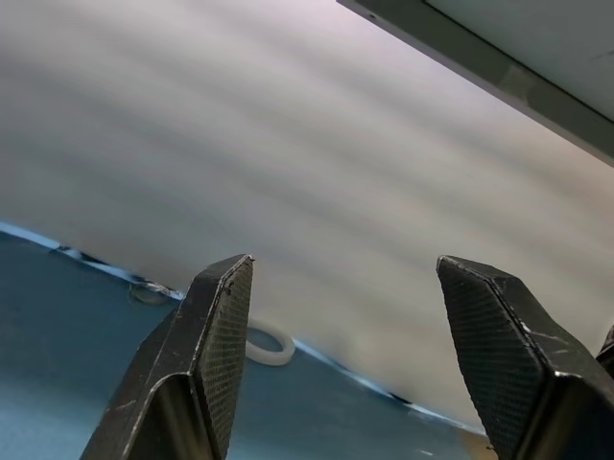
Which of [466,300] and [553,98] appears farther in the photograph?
[553,98]

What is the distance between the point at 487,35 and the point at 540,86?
0.314 feet

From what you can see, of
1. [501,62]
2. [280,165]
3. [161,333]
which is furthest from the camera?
[280,165]

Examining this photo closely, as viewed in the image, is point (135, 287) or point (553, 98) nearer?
point (553, 98)

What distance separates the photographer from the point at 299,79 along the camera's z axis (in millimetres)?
484

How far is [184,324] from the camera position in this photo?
0.230 ft

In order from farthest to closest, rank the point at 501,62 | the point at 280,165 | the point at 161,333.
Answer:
the point at 280,165
the point at 501,62
the point at 161,333

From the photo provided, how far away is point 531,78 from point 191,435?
514mm

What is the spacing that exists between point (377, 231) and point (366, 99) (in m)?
0.18

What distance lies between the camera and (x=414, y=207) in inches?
21.32

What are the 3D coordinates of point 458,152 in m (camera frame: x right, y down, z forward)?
(0.211, -0.110, 0.515)

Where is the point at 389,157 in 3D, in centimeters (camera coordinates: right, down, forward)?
(11.9, -10.3, 51.9)

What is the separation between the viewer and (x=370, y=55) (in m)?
0.47

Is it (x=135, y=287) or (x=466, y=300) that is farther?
(x=135, y=287)

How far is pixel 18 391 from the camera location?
0.968 feet

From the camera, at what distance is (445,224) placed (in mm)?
549

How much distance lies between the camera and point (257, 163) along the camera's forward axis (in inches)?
20.28

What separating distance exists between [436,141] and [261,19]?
0.900ft

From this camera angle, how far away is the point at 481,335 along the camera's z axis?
80mm

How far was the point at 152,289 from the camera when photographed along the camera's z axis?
1.755 ft

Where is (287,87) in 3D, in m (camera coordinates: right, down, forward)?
(-0.020, -0.188, 0.487)

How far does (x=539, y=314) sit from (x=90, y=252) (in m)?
0.56

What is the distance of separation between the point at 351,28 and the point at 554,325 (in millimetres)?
475
